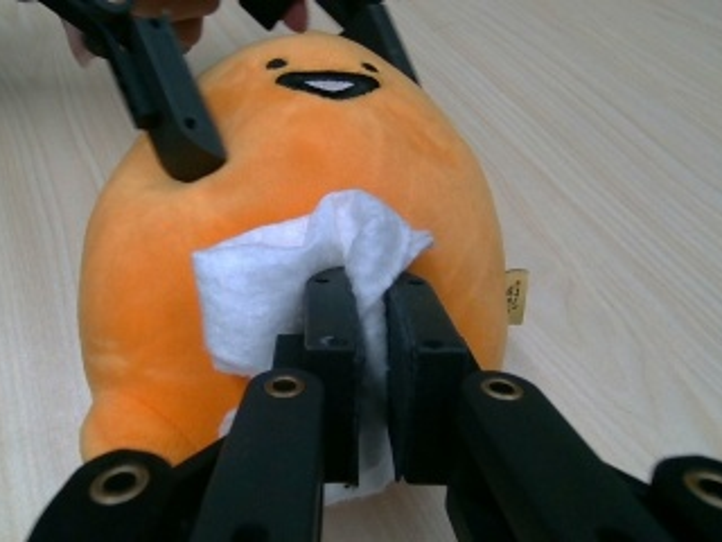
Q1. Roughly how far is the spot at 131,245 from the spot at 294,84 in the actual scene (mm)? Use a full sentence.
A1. The distance from the spot at 131,245 to the spot at 294,84 is 63 mm.

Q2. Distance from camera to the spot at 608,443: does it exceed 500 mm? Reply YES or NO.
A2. NO

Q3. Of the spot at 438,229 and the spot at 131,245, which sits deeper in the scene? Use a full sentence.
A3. Of the spot at 438,229 and the spot at 131,245, the more remote from the camera is the spot at 438,229.

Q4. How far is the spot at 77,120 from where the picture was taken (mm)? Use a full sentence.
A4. The camera depth at the spot at 77,120 is 253 mm.

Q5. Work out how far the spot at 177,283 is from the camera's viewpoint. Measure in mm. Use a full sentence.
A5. The camera depth at the spot at 177,283 is 91 mm.

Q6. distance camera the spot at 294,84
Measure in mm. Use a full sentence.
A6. The z-distance from the camera to the spot at 294,84 is 129 mm.

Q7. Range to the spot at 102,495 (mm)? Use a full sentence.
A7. The camera is separated from the spot at 102,495 by 52 mm.

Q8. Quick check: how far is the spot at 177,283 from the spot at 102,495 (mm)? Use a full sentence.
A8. The straight-line distance between the spot at 177,283 and the spot at 102,495 is 46 mm.

